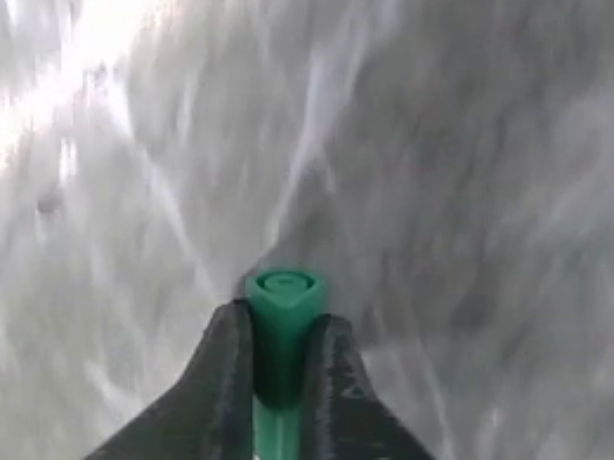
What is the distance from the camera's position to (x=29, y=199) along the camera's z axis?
148mm

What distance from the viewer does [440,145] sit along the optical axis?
0.459 feet

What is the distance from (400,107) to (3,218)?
0.216ft

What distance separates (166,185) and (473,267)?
5.0 centimetres

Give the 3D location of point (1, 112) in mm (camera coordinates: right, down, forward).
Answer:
(-47, -18, 143)

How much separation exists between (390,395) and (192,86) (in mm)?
61

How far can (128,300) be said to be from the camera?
6.06 inches

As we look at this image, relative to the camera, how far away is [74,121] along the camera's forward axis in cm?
14.3

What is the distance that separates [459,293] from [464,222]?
12 millimetres

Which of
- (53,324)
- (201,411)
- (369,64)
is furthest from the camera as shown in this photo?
(53,324)

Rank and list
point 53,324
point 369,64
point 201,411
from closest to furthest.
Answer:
point 201,411, point 369,64, point 53,324

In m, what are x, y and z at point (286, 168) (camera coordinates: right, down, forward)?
(-0.003, -0.010, 0.143)

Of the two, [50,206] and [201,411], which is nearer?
[201,411]

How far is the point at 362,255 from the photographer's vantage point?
148 mm

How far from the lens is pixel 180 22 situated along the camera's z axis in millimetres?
136

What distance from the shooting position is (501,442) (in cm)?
15.9

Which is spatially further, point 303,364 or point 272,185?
point 272,185

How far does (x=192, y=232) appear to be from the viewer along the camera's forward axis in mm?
148

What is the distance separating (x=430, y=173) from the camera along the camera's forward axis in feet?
0.466

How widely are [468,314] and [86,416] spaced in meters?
0.069

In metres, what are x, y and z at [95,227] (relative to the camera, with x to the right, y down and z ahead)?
(-0.034, 0.000, 0.149)

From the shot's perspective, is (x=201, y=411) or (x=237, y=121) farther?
(x=237, y=121)
